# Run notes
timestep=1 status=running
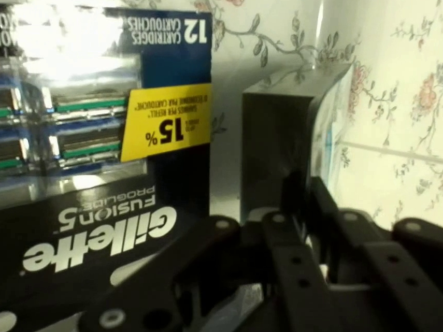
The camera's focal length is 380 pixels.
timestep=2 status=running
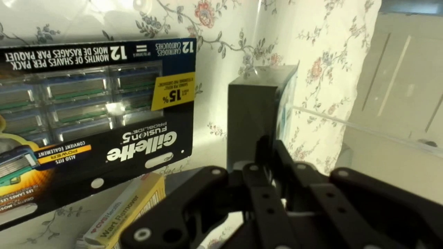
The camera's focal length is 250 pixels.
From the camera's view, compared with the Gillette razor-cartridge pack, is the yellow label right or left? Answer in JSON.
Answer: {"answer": "right"}
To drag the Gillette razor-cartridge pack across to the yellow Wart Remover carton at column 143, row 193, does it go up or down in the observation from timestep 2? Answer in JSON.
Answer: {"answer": "down"}
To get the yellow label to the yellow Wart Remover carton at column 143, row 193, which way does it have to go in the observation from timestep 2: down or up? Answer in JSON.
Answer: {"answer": "down"}
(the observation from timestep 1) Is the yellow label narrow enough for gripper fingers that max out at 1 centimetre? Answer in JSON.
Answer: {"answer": false}
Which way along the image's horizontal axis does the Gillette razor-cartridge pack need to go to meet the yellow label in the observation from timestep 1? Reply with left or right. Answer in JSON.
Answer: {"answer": "right"}
